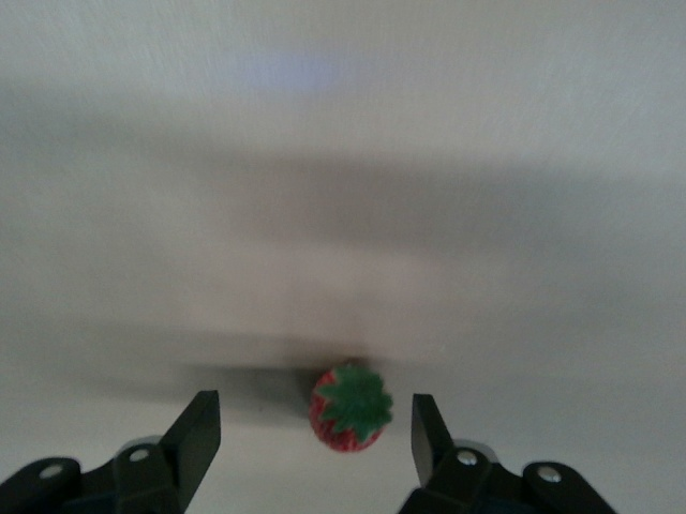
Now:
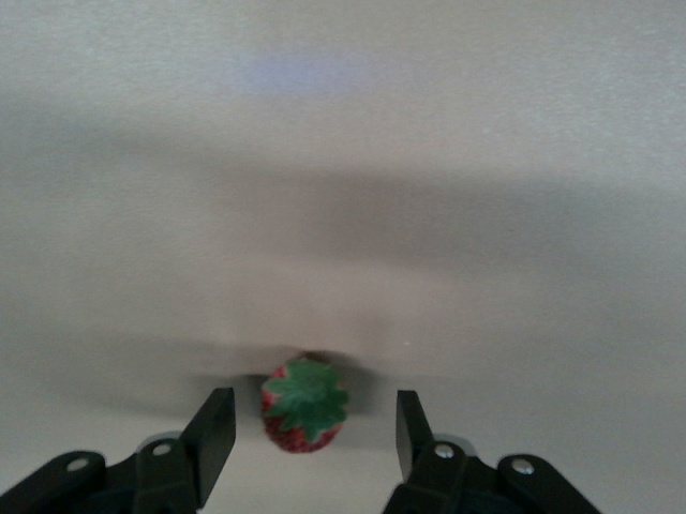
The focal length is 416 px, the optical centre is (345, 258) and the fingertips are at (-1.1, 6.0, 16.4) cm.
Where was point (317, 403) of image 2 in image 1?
[368, 407]
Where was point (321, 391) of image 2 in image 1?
[371, 396]
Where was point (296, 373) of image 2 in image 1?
[347, 379]
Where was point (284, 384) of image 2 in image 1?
[336, 390]
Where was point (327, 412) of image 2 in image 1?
[377, 415]
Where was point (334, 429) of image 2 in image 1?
[381, 430]
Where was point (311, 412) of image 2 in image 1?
[363, 415]
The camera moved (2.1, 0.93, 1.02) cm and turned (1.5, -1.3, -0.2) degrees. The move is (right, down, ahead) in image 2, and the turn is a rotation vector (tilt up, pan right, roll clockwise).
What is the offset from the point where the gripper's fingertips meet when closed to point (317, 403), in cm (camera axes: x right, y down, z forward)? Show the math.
Match in image 1: (368, 407)
Lens distortion: small
Without the rotation = (368, 407) rotated by (-1.5, 1.3, 0.2) degrees = (377, 420)
Parallax in x = 377 - 317 = 60 px
Pixels from centre = 377 - 345 = 32 px
Depth = (focal length * move right - pixels from centre * move ahead) / parallax = (416 * 2.1 - 32 * 1.02) / 60 = (873.6 - 32.64) / 60 = 840.96 / 60 = 14.0 cm
Right of the camera = (x - centre x) * depth / focal length = (317 - 345) * 14.0 / 416 = -0.9 cm
Down from the camera = (y - centre y) * depth / focal length = (403 - 258) * 14.0 / 416 = 4.9 cm
Offset = (right, down, depth) - fingertips = (-0.9, 4.9, 14.0) - (-1.1, 6.0, 16.4) = (0.2, -1.1, -2.4) cm
Would the fingertips close on that exact spot? maybe
